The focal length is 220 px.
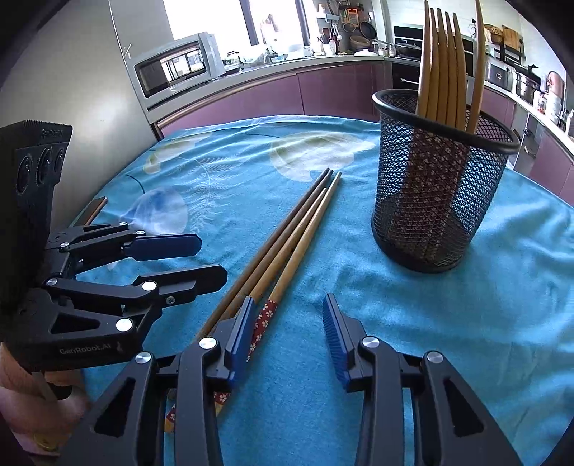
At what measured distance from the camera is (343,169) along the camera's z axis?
0.714 feet

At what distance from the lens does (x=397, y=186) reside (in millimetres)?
111

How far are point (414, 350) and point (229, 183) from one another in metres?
0.234

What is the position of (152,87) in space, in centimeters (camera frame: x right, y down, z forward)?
(-53.1, -63.1, 56.2)

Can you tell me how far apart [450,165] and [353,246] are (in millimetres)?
91

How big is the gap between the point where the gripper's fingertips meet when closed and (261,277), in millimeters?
30

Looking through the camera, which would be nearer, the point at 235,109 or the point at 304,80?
the point at 235,109

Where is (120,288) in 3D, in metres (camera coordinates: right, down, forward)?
(-0.080, 0.019, 0.081)

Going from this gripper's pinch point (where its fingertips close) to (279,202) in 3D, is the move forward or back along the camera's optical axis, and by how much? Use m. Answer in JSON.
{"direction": "forward", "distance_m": 0.070}

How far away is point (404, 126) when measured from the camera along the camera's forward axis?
8.0cm

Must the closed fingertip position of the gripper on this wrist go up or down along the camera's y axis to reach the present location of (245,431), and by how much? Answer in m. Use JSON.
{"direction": "down", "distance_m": 0.062}

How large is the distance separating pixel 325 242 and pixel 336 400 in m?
0.108

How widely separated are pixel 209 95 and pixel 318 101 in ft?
2.303

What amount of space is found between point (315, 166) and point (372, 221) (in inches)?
4.05

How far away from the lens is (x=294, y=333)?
121 millimetres

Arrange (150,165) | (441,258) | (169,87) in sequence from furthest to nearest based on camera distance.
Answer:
(169,87), (150,165), (441,258)

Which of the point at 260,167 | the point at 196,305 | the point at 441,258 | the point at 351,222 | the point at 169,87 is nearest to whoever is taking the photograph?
the point at 441,258

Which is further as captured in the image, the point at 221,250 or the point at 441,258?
the point at 221,250

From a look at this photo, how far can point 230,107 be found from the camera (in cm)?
69.2

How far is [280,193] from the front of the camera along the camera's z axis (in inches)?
8.15

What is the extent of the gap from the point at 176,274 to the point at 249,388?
7.5 cm

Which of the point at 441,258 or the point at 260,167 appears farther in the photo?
the point at 260,167

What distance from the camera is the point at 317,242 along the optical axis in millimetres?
162

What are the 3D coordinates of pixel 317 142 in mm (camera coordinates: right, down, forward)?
(38, -140, 265)

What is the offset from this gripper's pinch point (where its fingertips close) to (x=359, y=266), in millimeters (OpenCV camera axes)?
(47, -24, 13)

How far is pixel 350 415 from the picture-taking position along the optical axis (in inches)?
3.36

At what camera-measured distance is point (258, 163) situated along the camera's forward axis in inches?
9.98
